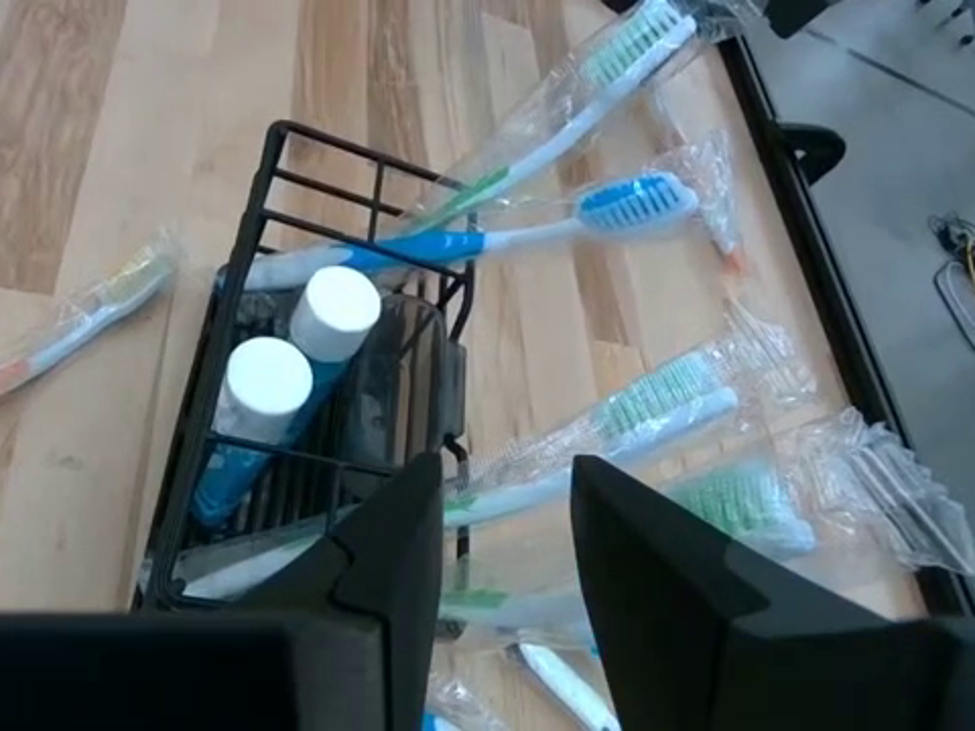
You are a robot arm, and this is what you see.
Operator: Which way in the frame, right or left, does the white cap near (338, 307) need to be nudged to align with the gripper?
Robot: right
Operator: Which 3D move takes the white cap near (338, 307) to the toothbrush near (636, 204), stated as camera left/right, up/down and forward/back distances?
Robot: right by 82 millimetres; up by 27 millimetres; back by 12 millimetres
